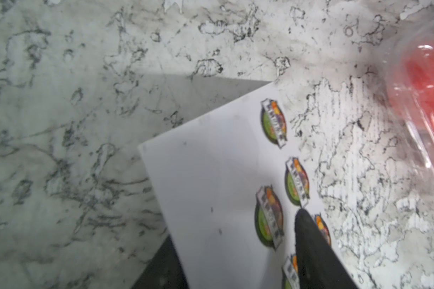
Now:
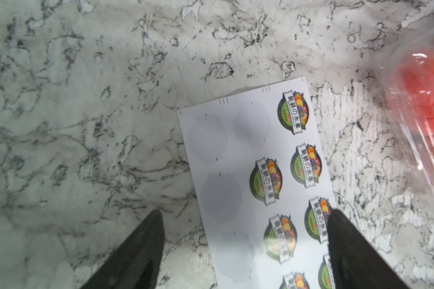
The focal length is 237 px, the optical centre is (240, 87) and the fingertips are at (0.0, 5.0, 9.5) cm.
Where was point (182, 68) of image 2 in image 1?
[165, 67]
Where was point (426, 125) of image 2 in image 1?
out of view
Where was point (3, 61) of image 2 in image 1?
out of view
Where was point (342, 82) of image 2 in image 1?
[340, 79]
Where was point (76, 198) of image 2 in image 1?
[42, 218]
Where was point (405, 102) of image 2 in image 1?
[412, 98]
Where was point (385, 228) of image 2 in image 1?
[390, 234]
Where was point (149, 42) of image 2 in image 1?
[127, 37]
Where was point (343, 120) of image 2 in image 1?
[343, 120]
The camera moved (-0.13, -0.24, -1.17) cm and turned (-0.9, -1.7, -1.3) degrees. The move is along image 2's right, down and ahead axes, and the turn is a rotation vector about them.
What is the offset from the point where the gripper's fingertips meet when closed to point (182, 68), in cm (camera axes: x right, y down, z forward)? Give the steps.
Same point in image 1: (165, 67)
Lens distortion: small
Without the rotation = (165, 67) rotated by (0.9, 1.7, 1.3) degrees = (173, 62)
Disparity in x = 173 − 182 = -9 px, too small to triangulate
Depth by eye ≈ 12.1 cm
Right of the camera = (x − centre x) × depth / focal length = (182 − 240) × 12.1 / 237 = -3.0 cm
Down from the camera = (y − centre y) × depth / focal length = (68 − 87) × 12.1 / 237 = -1.0 cm
From the fingertips = (right, down, depth) − fingertips = (-3.0, -1.0, 12.1) − (0.0, 5.0, 9.5) = (-3.0, -6.0, 2.6) cm
Would closing now pinch that exact spot? no
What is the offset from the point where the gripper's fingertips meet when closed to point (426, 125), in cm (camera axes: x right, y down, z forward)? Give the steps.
Same point in image 1: out of view, so can't triangulate
Depth by eye ≈ 11.0 cm
Right of the camera ≈ 8.6 cm
Down from the camera ≈ 1.6 cm
From the fingertips = (right, down, depth) − fingertips = (8.6, 1.6, 11.0) − (0.0, 5.0, 9.5) = (8.6, -3.4, 1.5) cm
Would closing now pinch that exact spot? no
